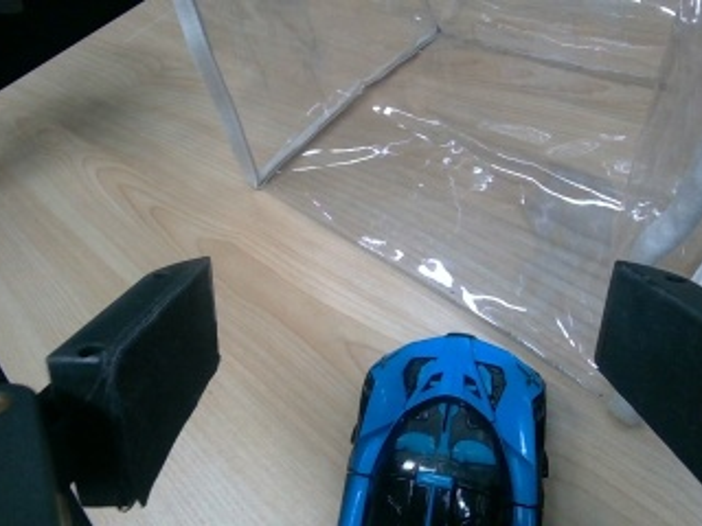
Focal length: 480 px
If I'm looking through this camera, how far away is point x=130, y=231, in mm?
320

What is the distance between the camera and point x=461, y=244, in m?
0.243

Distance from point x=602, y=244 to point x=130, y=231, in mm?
283

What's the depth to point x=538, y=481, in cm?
15.1

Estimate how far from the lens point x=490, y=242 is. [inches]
9.5

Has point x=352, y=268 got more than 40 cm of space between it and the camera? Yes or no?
no

